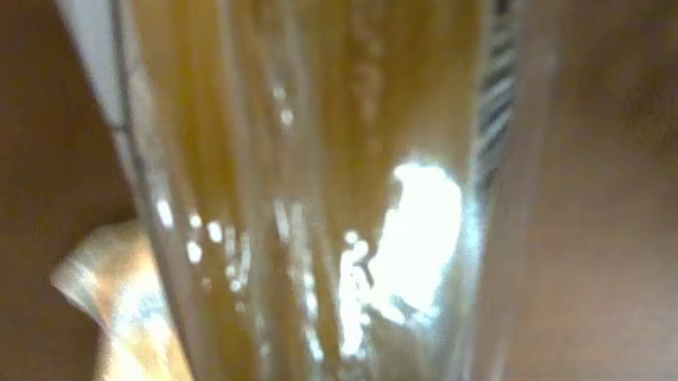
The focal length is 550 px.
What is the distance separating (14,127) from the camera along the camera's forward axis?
348 mm

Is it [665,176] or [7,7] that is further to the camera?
[7,7]

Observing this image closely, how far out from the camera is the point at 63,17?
328 mm

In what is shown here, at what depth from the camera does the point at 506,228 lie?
0.292m

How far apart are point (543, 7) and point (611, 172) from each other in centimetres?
9.1

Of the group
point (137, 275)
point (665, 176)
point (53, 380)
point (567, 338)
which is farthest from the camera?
point (53, 380)

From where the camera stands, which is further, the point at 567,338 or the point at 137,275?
the point at 137,275

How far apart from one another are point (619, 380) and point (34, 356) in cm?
36.3

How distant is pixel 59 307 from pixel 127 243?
7.5 centimetres

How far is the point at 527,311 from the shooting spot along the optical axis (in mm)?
297

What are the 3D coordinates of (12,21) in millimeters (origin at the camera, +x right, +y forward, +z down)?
(-200, 336, -104)

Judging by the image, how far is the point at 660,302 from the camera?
28.1 centimetres

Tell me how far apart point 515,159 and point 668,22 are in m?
0.099

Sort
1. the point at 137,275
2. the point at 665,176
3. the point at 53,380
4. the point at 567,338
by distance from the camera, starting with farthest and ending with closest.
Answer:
the point at 53,380 > the point at 137,275 > the point at 567,338 > the point at 665,176

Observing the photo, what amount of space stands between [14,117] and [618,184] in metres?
0.357

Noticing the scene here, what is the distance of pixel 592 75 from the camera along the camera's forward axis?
0.888 ft

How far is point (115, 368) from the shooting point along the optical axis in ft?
1.100

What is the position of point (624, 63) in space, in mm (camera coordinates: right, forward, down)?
(143, 267, -64)

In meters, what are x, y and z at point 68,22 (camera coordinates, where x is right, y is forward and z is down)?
(-0.161, 0.328, -0.100)

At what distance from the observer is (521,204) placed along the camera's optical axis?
288mm

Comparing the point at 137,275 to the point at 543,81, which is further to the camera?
the point at 137,275

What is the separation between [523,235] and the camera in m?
0.291

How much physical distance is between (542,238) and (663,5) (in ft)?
0.426
